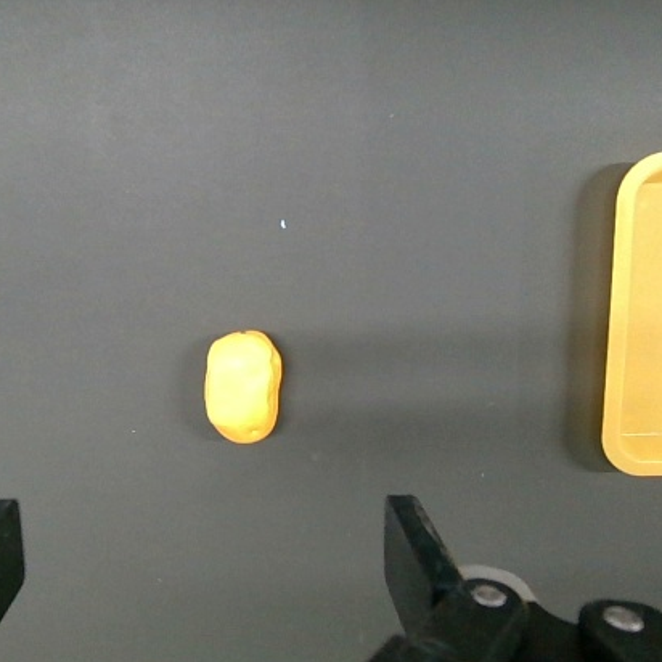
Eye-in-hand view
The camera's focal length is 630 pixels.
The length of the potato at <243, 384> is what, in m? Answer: 0.089
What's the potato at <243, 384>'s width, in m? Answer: 0.059
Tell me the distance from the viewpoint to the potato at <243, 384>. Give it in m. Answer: 0.476
